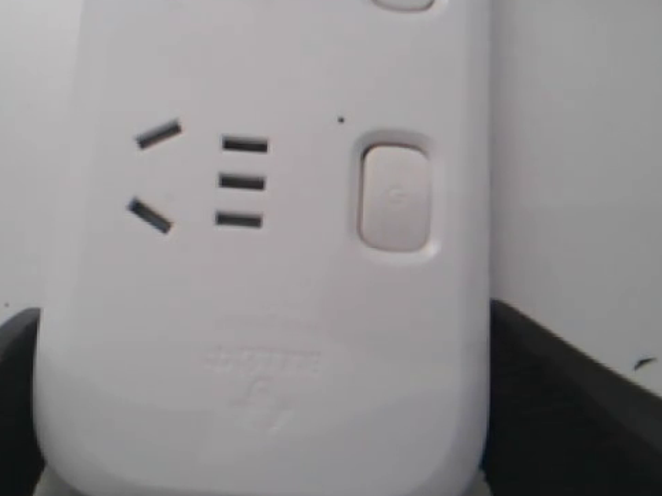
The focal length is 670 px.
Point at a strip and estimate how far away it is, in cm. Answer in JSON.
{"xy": [270, 315], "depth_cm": 10.4}
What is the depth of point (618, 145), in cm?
14.6
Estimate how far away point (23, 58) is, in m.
0.14
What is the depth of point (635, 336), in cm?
13.9
